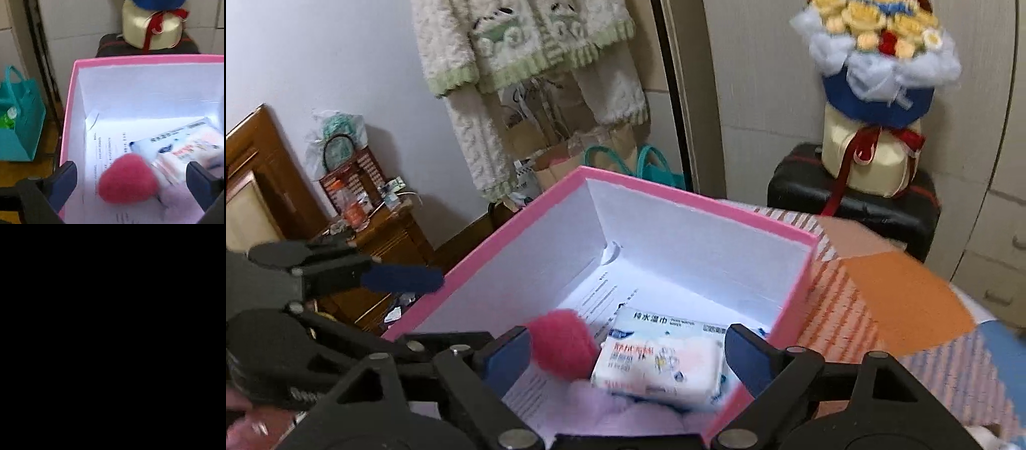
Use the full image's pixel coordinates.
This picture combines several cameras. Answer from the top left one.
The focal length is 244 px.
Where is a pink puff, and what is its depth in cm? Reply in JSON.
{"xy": [128, 178], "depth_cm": 24.1}
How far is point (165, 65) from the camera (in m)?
0.289
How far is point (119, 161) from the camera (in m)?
0.252
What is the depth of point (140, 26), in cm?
69.2
